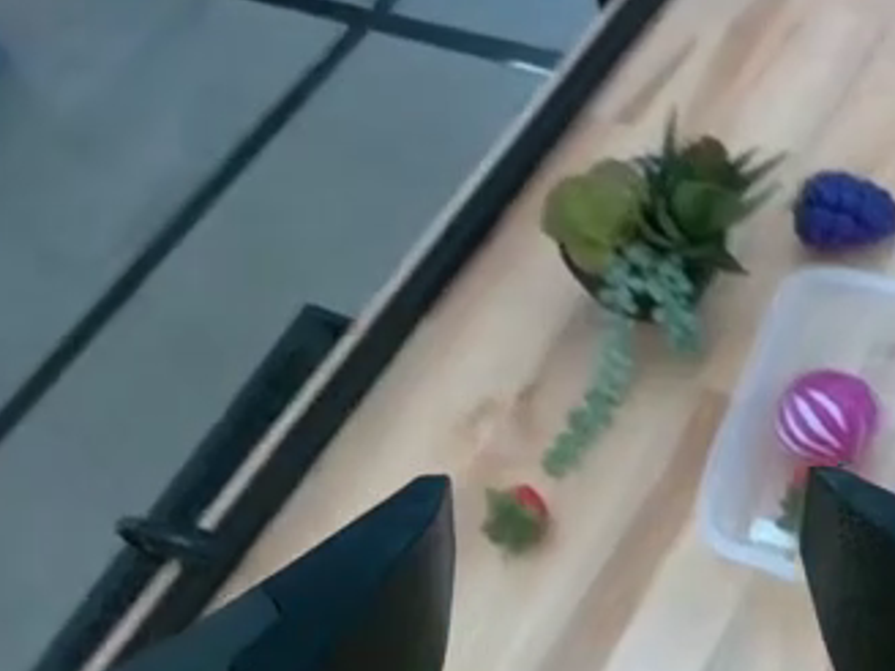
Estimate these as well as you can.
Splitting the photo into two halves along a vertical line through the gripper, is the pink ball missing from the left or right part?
Left
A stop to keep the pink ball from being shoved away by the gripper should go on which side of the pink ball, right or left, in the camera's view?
Right
